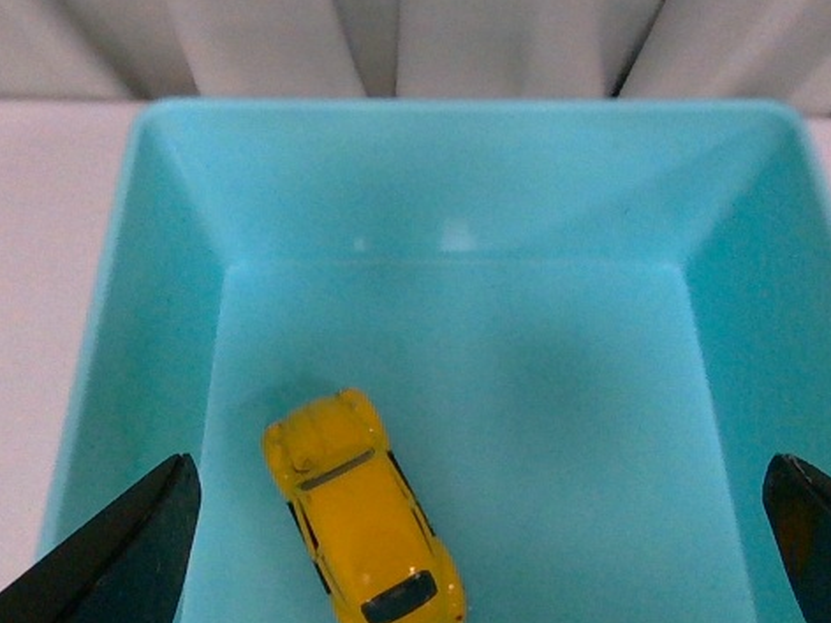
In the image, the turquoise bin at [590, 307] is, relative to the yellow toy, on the right.
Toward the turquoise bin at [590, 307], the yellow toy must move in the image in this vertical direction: up.
